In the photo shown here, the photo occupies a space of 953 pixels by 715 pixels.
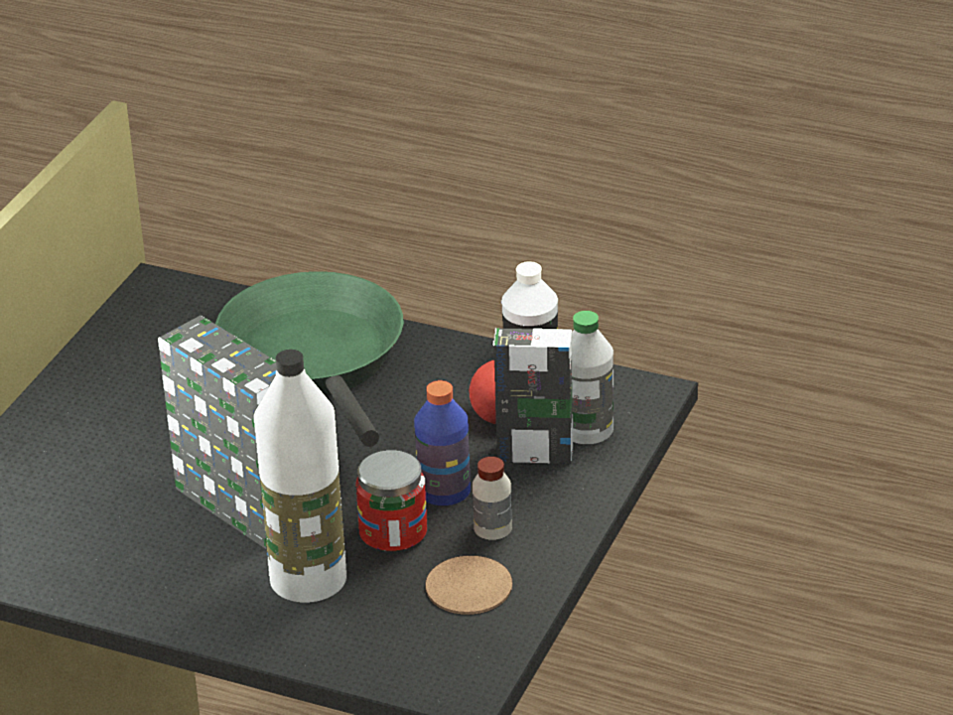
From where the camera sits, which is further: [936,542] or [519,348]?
[936,542]

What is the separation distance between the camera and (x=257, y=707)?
4455mm

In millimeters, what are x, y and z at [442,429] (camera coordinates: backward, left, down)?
(-3291, 40, 84)

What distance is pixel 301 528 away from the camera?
315.3 cm

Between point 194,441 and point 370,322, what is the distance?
0.424m

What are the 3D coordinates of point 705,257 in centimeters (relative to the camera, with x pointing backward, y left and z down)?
(-545.7, -44.2, -19.3)

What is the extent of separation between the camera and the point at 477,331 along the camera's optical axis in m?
5.279

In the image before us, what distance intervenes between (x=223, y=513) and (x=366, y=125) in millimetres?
2657

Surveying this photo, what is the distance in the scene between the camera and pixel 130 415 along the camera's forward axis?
3.518m

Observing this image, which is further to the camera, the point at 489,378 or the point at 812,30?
the point at 812,30

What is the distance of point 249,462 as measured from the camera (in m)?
3.234

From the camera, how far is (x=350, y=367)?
357.9cm

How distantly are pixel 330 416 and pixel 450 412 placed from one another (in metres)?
0.229

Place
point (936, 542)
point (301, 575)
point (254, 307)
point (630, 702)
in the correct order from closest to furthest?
point (301, 575), point (254, 307), point (630, 702), point (936, 542)

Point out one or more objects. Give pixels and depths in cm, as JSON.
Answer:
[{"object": "bottle", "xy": [443, 446], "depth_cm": 330.0}]

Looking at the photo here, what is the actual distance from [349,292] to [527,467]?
1.357ft

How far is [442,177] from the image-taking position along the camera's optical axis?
225.48 inches

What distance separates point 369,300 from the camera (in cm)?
366.1
